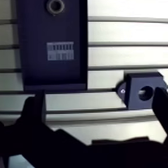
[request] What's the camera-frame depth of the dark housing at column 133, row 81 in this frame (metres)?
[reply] It's about 0.436 metres away.
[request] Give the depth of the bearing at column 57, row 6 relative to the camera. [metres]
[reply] Maybe 0.398 metres.
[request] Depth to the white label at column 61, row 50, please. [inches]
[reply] Its depth is about 16.9 inches.
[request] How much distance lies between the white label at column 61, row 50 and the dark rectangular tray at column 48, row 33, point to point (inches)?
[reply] Roughly 1.7 inches.
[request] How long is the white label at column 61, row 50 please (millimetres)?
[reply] Somewhere around 51 millimetres.
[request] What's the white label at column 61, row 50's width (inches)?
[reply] My estimate is 1.4 inches.
